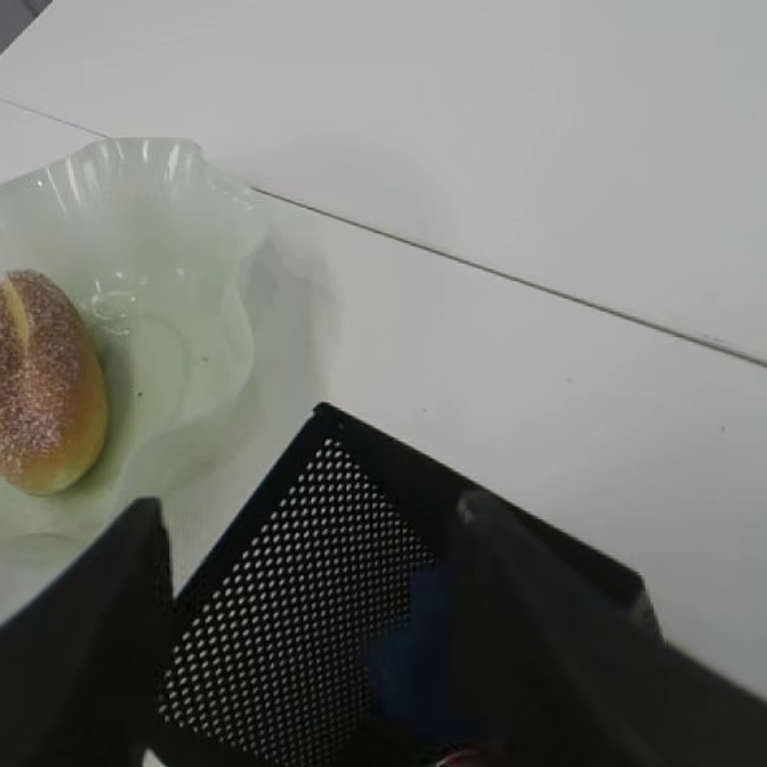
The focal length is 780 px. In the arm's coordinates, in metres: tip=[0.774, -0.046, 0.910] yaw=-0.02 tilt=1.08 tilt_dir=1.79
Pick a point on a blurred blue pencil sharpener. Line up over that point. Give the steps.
Blurred blue pencil sharpener: pixel (429, 641)
Spot straight below the gripper: (485, 688)
Gap right in the image ≈ -0.008 m
Gap up in the image ≈ 0.007 m
Image right, in the arm's axes = (cos(yaw), sin(yaw)) = (cos(-0.02), sin(-0.02)) = (1.000, -0.020)
Image up, in the arm's axes = (-sin(yaw), cos(yaw)) = (0.020, 1.000)
Move = gap right × image right + gap up × image up = -0.008 × (1.000, -0.020) + 0.007 × (0.020, 1.000) = (-0.008, 0.007) m
Goal = tip + move = (0.774, -0.046) + (-0.008, 0.007) = (0.766, -0.039) m
Distance to move = √((-0.008)² + 0.007²) = 0.011 m
Lined up before the move (within 0.02 m)? 0.011 < 0.02, so yes
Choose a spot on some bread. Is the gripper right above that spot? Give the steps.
Bread: pixel (18, 379)
Spot straight below the gripper: (485, 688)
Gap right in the image ≈ -0.155 m
Gap up in the image ≈ 0.119 m
Image right, in the arm's axes = (cos(yaw), sin(yaw)) = (cos(-0.02), sin(-0.02)) = (1.000, -0.020)
Image up, in the arm's axes = (-sin(yaw), cos(yaw)) = (0.020, 1.000)
Move = gap right × image right + gap up × image up = -0.155 × (1.000, -0.020) + 0.119 × (0.020, 1.000) = (-0.153, 0.122) m
Goal = tip + move = (0.774, -0.046) + (-0.153, 0.122) = (0.621, 0.076) m
Distance to move = √((-0.153)² + 0.122²) = 0.196 m
Lined up (within 0.02 m)? 0.196 ≥ 0.02, so no
